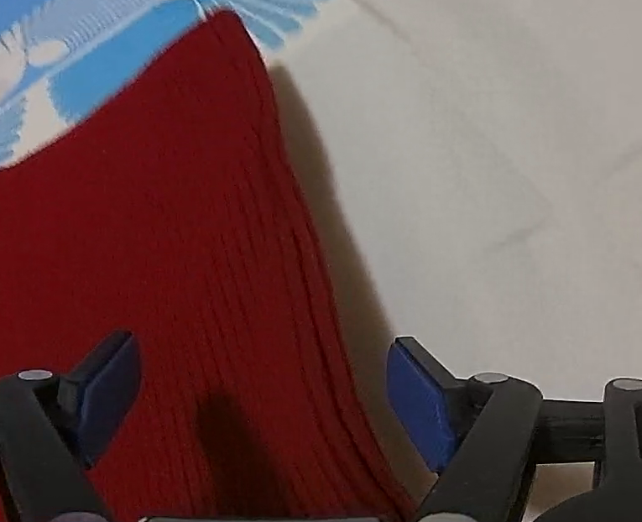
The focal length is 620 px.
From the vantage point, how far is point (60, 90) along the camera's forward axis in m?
0.45

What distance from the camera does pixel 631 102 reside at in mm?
242

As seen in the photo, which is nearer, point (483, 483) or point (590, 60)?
point (483, 483)

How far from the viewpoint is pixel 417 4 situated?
326mm

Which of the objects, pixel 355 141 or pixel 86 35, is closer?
pixel 355 141

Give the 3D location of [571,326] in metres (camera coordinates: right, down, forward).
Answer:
(0.088, 0.024, 0.208)

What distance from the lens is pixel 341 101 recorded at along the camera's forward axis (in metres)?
0.31

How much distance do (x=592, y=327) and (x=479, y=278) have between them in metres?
0.05

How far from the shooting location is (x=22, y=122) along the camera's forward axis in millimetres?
446

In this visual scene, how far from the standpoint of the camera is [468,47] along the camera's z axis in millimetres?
295

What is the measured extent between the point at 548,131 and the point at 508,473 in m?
0.21

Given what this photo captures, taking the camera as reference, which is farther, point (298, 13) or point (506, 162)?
point (298, 13)

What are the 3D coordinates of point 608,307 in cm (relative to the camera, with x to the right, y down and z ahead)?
(10.2, 1.8, 20.6)

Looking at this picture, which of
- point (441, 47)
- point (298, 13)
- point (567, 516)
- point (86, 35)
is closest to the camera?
point (567, 516)

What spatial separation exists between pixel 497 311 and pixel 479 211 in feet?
0.15

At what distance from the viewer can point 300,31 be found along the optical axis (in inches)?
13.88

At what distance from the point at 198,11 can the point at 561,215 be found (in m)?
0.31

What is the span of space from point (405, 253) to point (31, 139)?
320 mm

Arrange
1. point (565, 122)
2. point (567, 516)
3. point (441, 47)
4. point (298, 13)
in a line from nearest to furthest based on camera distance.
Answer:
point (567, 516) → point (565, 122) → point (441, 47) → point (298, 13)

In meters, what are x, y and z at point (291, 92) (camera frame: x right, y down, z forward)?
(-0.015, -0.090, 0.326)

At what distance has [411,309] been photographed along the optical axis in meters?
0.23

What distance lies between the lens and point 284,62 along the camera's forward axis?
342 millimetres

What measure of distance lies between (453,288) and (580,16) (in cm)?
15.9
